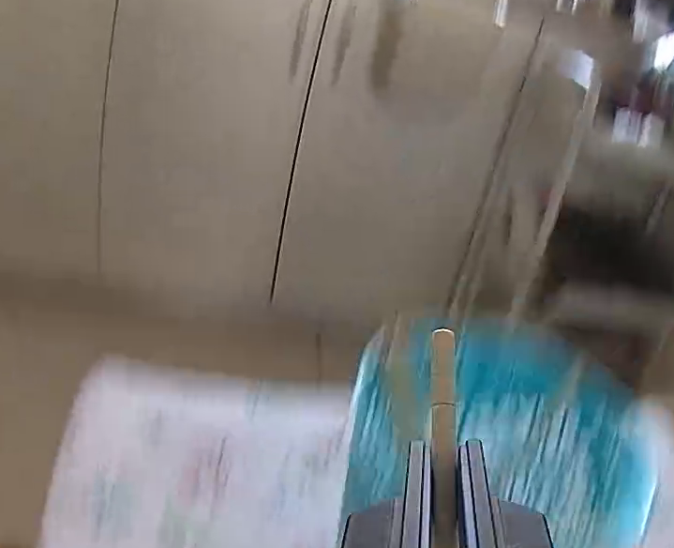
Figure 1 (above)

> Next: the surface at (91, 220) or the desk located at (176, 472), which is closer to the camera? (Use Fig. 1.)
desk located at (176, 472)
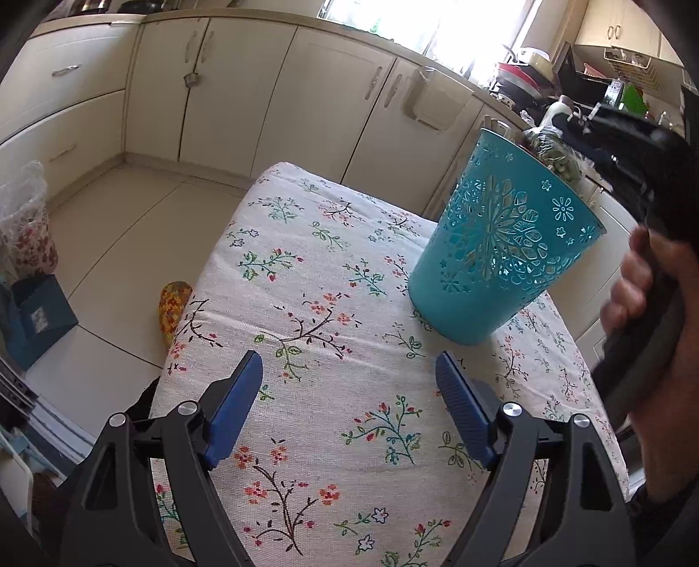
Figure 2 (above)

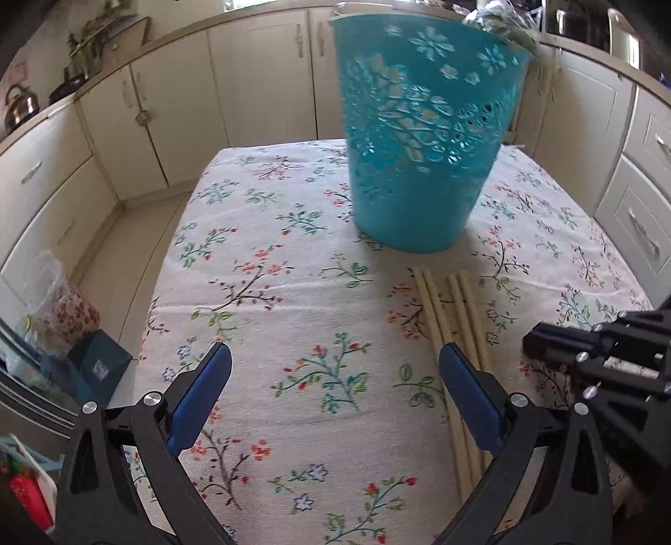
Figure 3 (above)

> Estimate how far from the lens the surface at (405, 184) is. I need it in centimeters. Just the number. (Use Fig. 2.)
101.6
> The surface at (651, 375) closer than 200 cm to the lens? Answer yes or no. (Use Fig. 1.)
Yes.
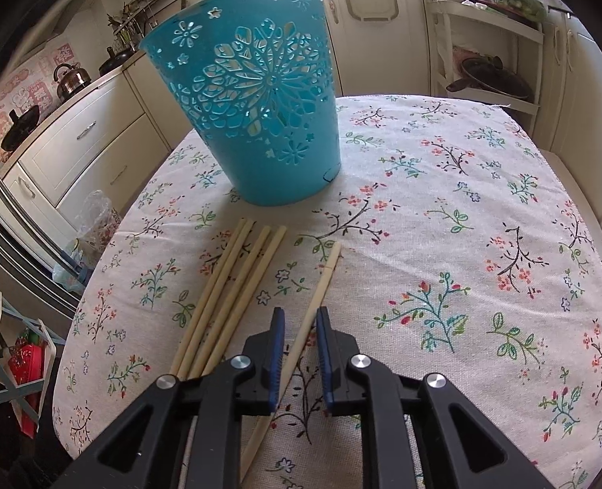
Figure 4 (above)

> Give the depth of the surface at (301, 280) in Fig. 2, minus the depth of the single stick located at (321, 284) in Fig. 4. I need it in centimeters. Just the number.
6.2
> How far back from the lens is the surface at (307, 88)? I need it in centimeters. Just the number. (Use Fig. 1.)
97.0
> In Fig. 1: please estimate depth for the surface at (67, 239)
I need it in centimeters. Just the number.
108.8
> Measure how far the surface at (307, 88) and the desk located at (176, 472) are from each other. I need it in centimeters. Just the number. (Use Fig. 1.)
76.9
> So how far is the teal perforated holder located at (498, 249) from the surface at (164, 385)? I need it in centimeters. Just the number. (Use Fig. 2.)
21.8
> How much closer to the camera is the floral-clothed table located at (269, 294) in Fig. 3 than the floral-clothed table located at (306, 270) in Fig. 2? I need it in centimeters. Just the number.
4.4
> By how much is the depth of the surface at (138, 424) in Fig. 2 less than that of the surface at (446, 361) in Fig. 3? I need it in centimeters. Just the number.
4.1
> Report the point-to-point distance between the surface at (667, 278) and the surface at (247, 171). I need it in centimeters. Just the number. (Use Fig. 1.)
81.5
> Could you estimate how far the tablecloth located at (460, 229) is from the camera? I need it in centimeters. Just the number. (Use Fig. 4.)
13.7
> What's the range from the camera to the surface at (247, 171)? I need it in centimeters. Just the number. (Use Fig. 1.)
104.2
